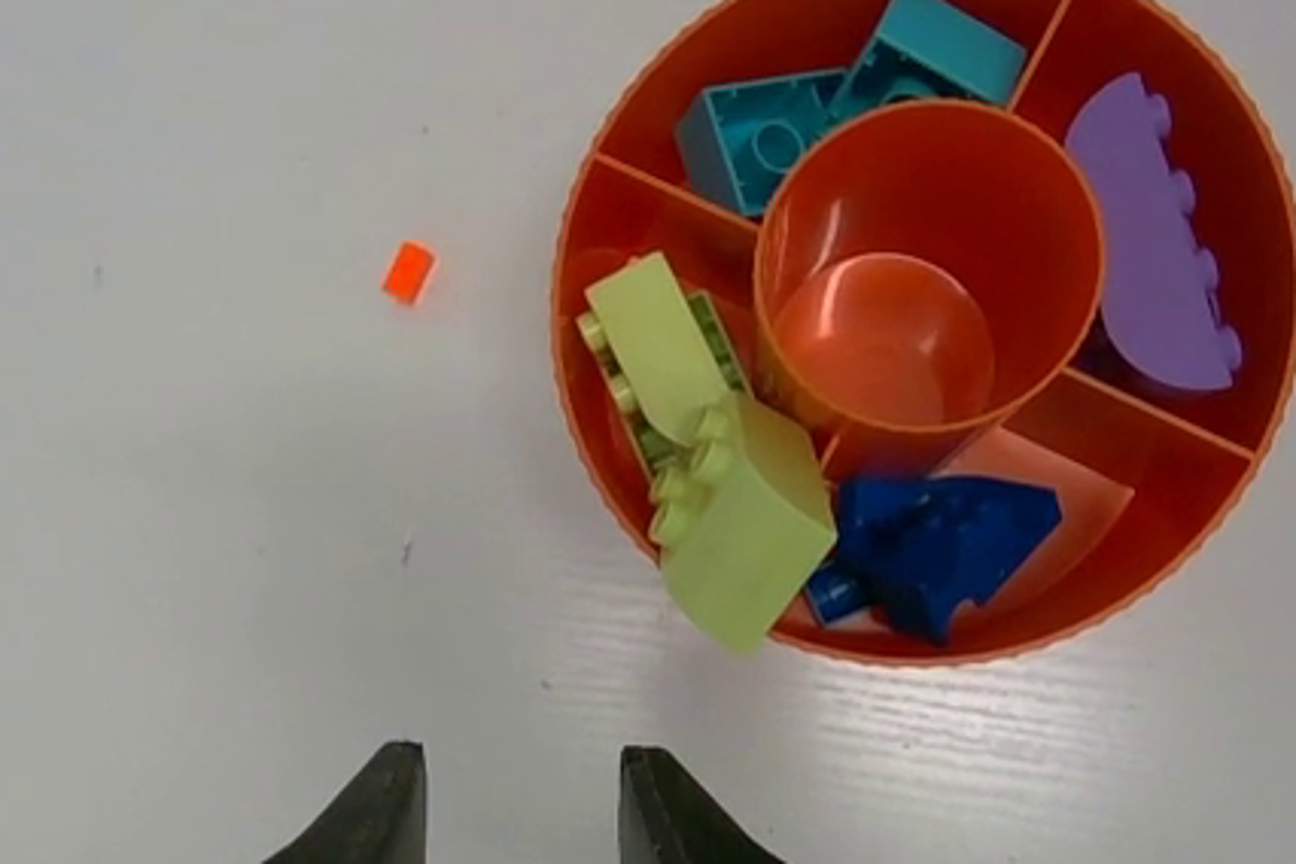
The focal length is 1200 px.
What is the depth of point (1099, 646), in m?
0.322
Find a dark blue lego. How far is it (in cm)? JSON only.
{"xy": [929, 549], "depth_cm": 27.4}
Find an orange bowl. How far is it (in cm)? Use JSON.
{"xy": [573, 305], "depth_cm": 26.3}
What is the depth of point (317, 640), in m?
0.361
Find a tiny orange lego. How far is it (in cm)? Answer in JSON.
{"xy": [406, 275], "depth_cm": 35.0}
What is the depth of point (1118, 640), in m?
0.322
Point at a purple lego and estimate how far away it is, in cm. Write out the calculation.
Position in the image: (1154, 229)
Opposite edges: (1099, 91), (1190, 391)
Apparent span = sqrt((1190 - 1099)^2 + (391 - 91)^2) = 313 px
Real span: about 6.0 cm
Depth = focal length * real span / apparent span = 1200 * 6.0 / 313 = 23.0 cm
